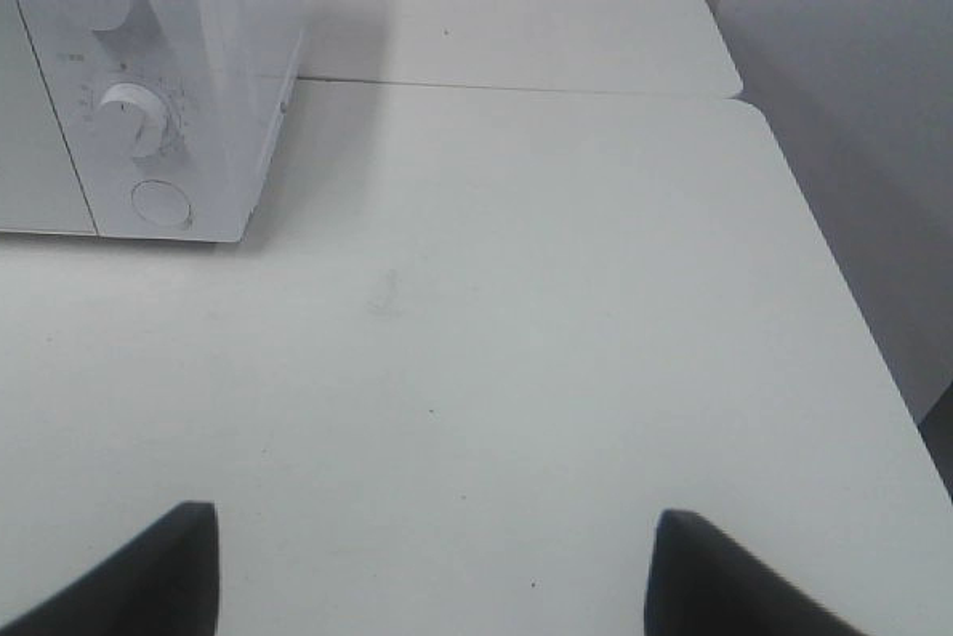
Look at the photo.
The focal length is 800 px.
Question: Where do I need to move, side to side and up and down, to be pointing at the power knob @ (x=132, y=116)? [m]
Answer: I'd say 0.158 m left and 0.037 m up.

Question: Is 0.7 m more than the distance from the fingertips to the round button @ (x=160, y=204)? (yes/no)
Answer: yes

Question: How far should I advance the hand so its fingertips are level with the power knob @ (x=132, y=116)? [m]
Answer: 0.350 m in the pointing direction.

